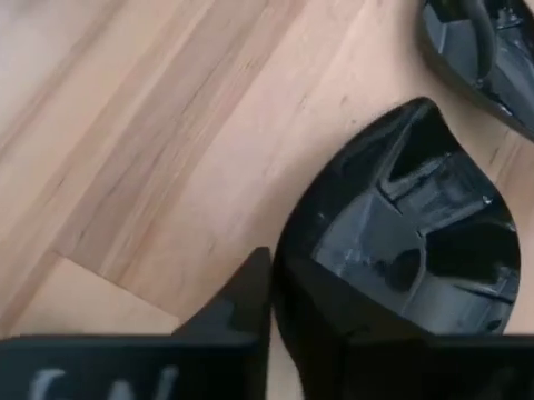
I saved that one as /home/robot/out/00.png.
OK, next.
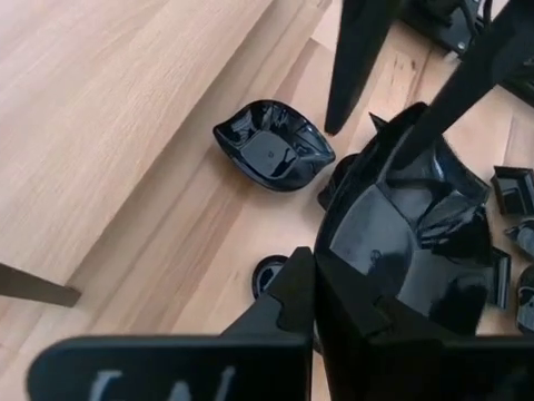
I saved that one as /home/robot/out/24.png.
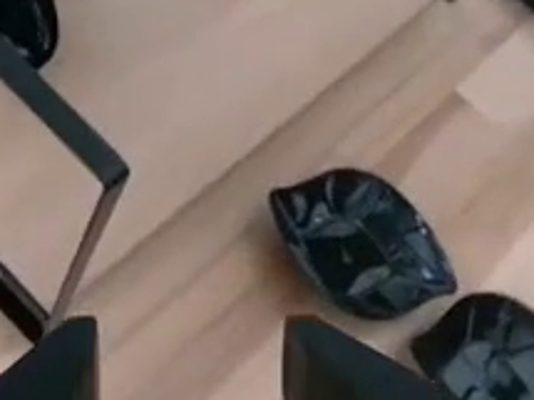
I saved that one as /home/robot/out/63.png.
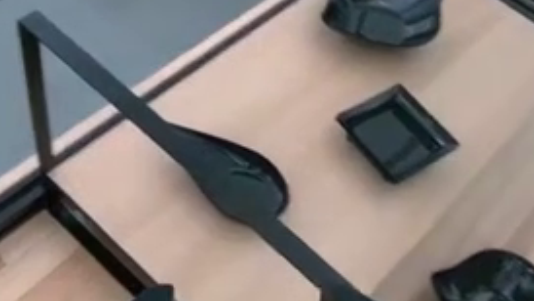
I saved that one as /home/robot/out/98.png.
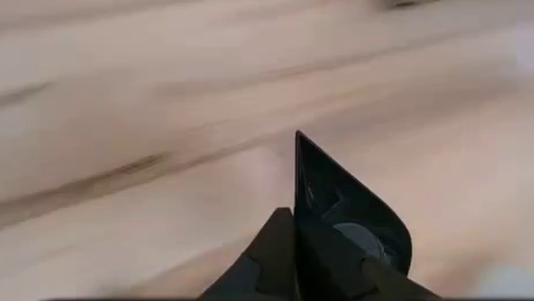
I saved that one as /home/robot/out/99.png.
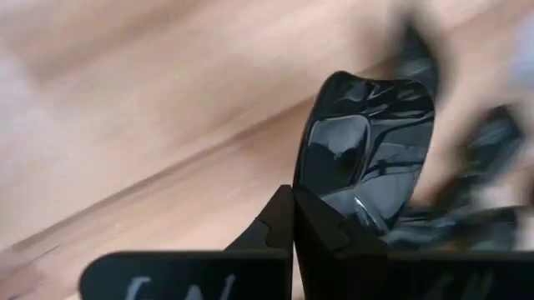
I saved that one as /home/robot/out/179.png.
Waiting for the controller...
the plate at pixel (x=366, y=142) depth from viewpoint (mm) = 127
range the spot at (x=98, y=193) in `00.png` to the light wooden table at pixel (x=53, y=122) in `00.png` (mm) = 25
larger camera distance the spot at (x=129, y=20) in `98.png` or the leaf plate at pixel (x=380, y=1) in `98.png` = spot at (x=129, y=20) in `98.png`
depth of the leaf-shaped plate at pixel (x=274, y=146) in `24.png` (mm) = 314
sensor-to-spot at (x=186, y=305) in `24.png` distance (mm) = 278
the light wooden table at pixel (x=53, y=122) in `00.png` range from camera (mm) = 105
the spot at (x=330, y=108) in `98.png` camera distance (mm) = 467
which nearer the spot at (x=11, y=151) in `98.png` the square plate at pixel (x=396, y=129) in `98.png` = square plate at pixel (x=396, y=129) in `98.png`
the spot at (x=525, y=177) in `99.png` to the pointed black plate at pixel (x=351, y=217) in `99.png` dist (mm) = 247
